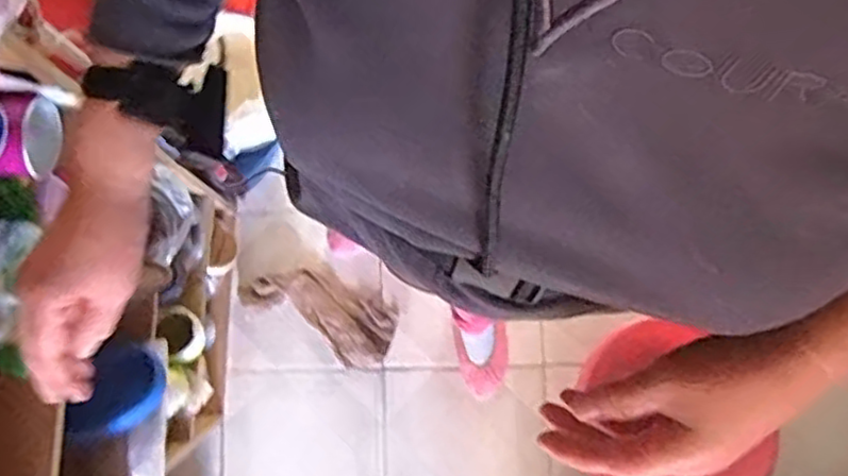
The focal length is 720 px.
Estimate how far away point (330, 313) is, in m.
1.371
